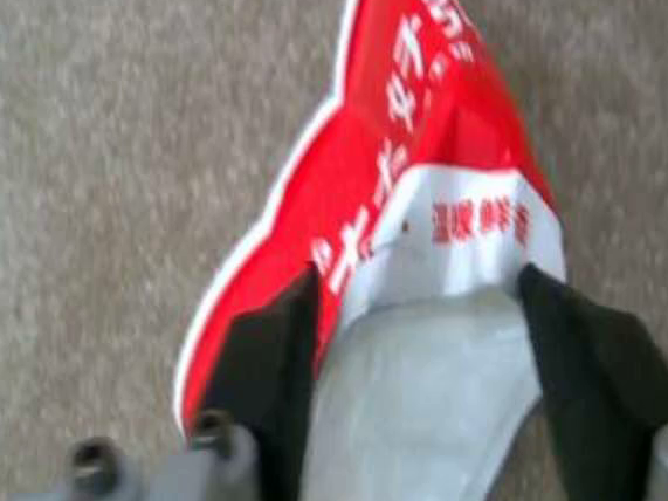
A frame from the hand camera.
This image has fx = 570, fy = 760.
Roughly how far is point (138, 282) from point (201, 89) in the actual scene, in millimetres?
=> About 74 millimetres
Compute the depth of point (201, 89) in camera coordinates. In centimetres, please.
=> About 26.7 centimetres
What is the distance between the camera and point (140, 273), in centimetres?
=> About 27.6 centimetres
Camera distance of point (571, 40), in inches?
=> About 7.1 inches
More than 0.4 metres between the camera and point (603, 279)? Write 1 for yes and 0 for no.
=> 0
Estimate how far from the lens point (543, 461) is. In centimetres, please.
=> About 17.1 centimetres
